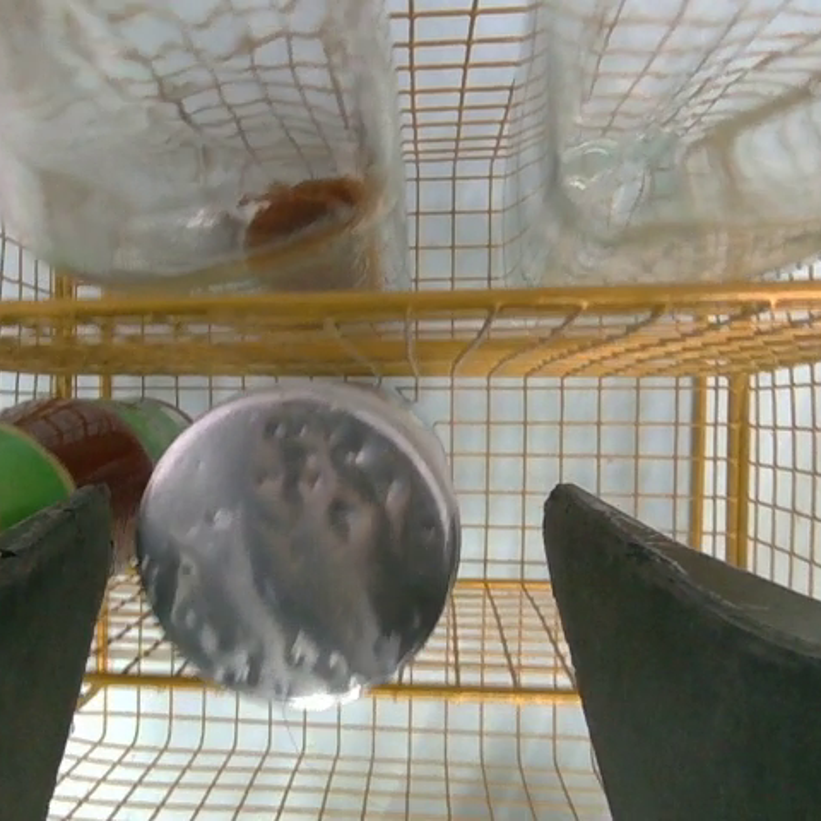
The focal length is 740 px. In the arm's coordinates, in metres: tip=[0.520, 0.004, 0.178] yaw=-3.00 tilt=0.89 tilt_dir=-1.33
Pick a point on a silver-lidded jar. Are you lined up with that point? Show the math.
Silver-lidded jar: pixel (296, 513)
Spot straight below the gripper: (327, 505)
Error right in the image ≈ -0.003 m
Error up in the image ≈ 0.000 m
Image right, in the arm's axes = (cos(yaw), sin(yaw)) = (cos(-3.00), sin(-3.00)) = (-0.990, -0.141)
Image up, in the arm's axes = (-sin(yaw), cos(yaw)) = (0.141, -0.990)
Move = error right × image right + error up × image up = -0.003 × (-0.990, -0.141) + 0.000 × (0.141, -0.990) = (0.003, 0.000) m
New position = tip + move = (0.520, 0.004) + (0.003, 0.000) = (0.523, 0.004) m
Length of the move = √(0.003² + 0.000²) = 0.003 m
Lined up (within 0.02 m)? 0.003 < 0.02, so yes
